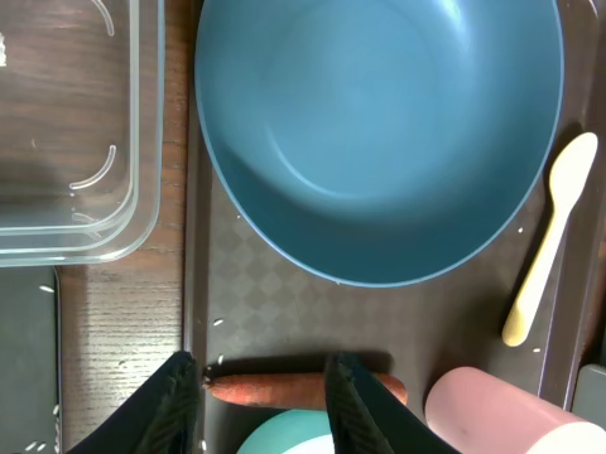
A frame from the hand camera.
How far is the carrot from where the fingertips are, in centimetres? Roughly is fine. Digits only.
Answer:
16
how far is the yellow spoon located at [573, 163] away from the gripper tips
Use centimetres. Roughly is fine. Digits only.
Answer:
30
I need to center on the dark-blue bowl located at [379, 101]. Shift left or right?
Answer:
right
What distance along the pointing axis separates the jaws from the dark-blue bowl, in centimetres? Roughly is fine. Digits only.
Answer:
18
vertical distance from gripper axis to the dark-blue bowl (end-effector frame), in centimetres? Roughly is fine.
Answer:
up 3
